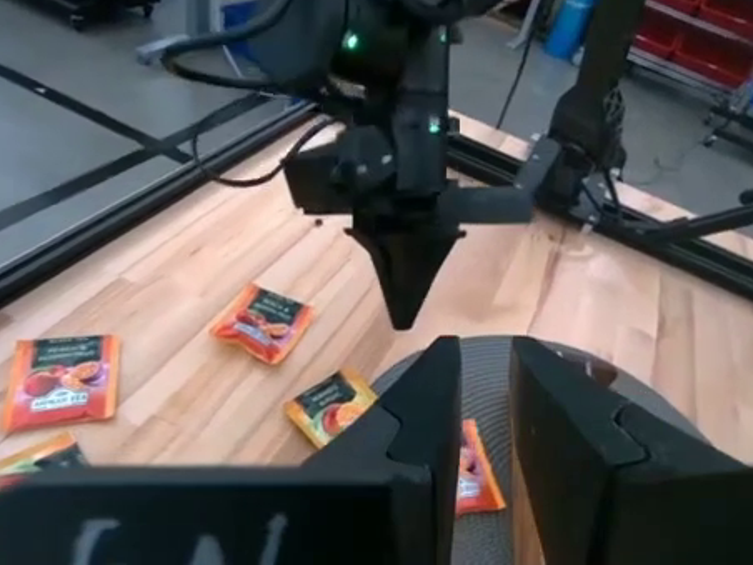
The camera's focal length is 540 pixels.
Should the gripper go up or down in the onboard camera view so it's aimed squarely at the orange sachet @ 64,367?
Answer: Down
Given the gripper's current pointing direction, how far ahead of the fingertips is the orange sachet @ 64,367?
Answer: ~24.3 cm
Should the end effector go left or right so it's aligned with the orange sachet @ 64,367?
Answer: Left
